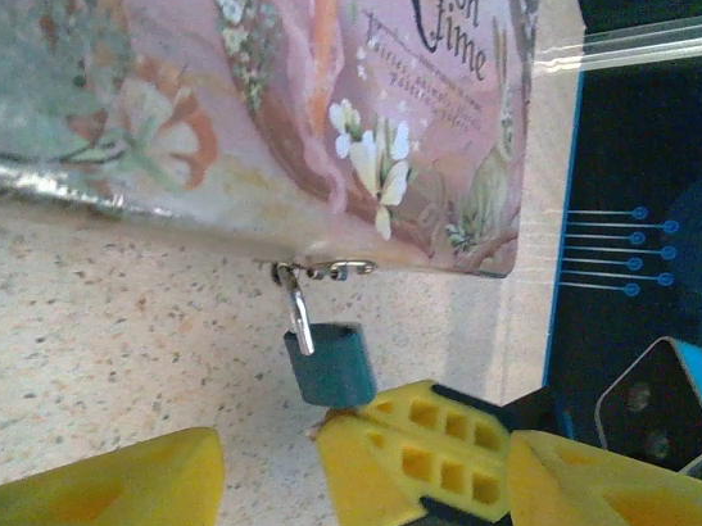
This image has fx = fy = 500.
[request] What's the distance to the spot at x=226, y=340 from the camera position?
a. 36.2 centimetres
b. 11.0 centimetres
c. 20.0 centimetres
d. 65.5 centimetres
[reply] c
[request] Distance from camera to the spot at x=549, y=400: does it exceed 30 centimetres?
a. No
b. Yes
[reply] a
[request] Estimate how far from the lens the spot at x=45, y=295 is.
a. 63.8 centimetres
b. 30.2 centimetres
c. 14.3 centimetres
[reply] c
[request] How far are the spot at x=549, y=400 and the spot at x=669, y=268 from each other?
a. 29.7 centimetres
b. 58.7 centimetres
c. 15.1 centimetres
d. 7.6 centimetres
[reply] b
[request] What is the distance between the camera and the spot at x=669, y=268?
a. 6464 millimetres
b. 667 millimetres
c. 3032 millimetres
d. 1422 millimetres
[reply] b
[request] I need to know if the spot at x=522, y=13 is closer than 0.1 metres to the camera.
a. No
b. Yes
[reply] a
